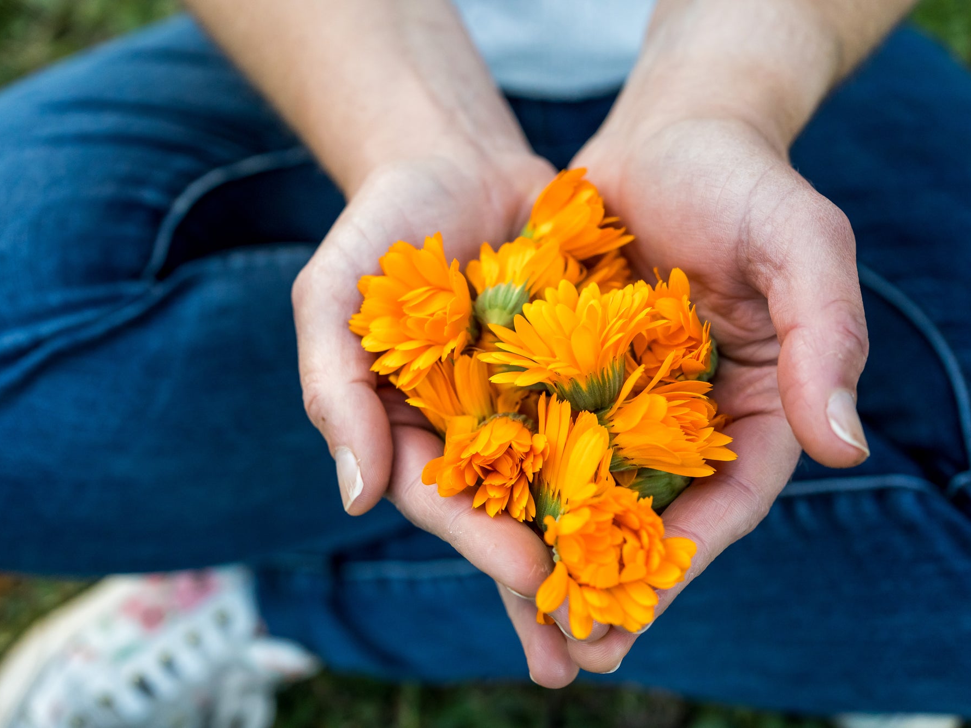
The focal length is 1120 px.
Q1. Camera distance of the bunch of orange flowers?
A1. 32.7 centimeters

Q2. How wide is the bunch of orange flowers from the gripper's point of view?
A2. 12.5 centimeters

